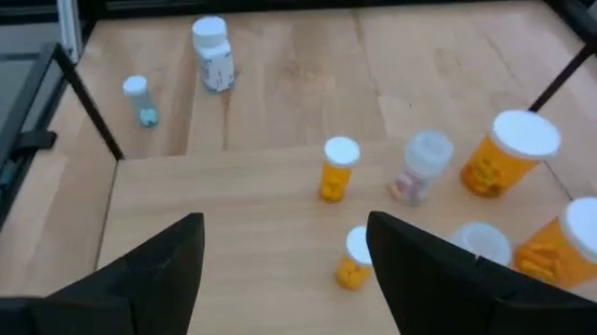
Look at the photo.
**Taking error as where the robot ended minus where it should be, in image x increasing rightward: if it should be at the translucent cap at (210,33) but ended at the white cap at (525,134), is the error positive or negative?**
Positive

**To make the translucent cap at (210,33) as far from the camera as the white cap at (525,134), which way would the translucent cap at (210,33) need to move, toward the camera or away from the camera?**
Toward the camera

